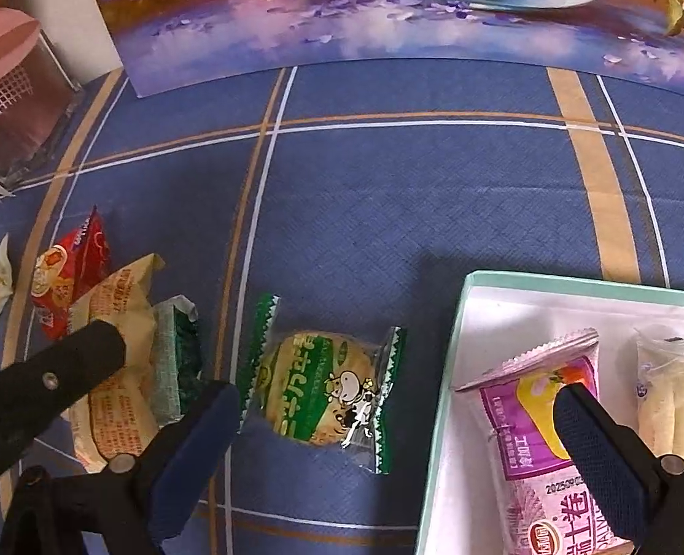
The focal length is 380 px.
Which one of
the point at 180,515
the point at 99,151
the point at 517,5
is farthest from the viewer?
the point at 99,151

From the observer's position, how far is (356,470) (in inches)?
6.12

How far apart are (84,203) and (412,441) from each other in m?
0.29

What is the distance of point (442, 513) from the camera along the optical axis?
0.14 m

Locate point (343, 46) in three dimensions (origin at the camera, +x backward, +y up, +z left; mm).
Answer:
(-240, 169, 4)

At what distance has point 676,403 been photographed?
9.9 centimetres

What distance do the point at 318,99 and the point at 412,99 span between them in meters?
0.07

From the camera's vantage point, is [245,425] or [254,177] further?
[254,177]

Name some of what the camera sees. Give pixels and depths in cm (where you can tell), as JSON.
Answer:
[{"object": "mint-rimmed box", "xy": [468, 332]}, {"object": "pink packet", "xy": [535, 454], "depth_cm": 11.0}, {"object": "green round-biscuit packet", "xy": [320, 393], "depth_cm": 15.1}]

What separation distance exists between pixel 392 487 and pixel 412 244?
0.12 m

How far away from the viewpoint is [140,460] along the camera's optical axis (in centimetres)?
6.8

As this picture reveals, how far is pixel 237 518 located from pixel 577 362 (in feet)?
0.57

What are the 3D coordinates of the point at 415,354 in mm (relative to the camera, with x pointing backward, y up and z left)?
(-170, -36, -34)

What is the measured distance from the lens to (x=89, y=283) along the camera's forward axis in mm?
177

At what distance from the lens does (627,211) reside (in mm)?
172

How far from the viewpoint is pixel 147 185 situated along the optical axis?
0.797ft

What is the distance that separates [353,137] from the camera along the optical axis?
22.1cm
